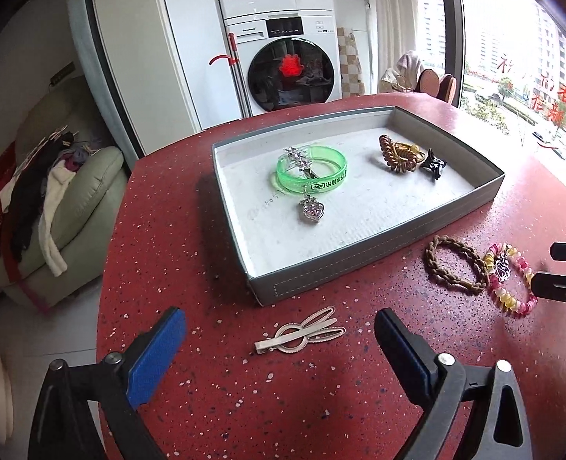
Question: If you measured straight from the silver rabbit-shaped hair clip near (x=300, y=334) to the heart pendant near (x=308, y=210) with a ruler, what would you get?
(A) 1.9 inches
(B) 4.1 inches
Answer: (B)

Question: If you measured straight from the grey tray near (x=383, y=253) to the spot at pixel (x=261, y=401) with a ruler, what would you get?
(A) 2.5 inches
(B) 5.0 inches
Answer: (B)

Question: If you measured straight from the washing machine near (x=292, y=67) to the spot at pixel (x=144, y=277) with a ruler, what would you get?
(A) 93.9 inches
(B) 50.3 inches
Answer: (B)

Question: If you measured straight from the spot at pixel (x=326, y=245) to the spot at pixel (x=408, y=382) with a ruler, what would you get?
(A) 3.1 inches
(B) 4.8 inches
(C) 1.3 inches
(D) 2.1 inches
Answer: (B)

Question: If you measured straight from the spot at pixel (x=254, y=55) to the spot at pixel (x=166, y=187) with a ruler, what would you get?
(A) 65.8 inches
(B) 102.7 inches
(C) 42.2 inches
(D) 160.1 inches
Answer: (C)

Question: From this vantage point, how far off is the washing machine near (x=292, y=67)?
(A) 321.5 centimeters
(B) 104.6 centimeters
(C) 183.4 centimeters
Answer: (B)

